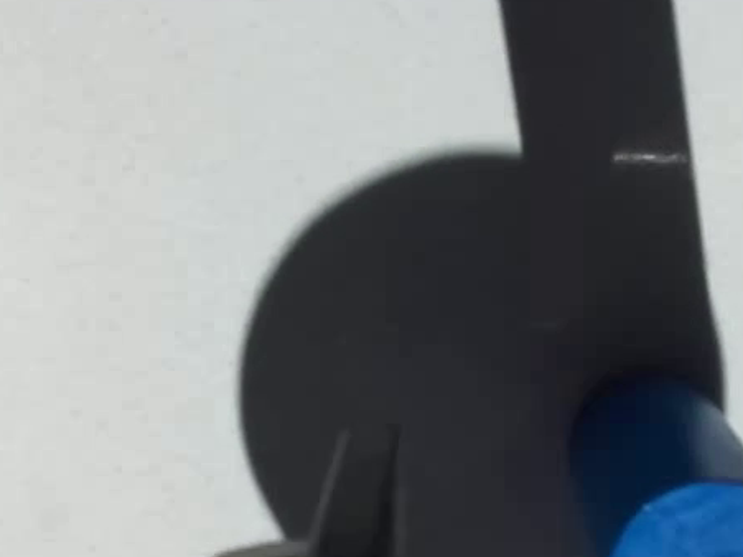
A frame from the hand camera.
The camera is 211 mm above the table.
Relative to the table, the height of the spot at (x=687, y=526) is 60 mm.
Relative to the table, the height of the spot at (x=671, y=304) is 0 mm.
